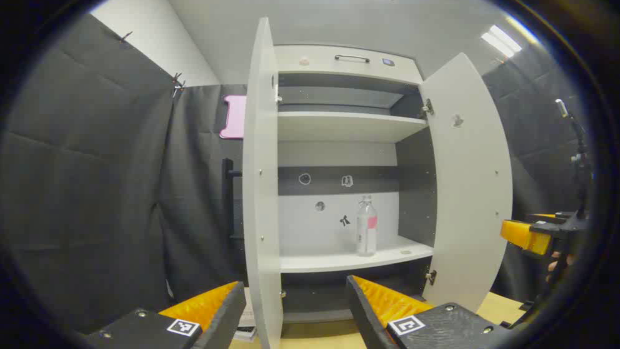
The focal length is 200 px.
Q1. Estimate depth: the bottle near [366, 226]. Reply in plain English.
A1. Depth: 56.0 cm.

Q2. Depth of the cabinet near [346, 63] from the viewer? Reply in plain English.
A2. That's 57.8 cm.

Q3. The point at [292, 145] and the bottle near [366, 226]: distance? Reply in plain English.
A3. ~45.5 cm

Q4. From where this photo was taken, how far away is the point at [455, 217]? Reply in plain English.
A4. 43.8 cm, roughly.

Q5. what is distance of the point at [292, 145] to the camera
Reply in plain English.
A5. That's 79.7 cm.

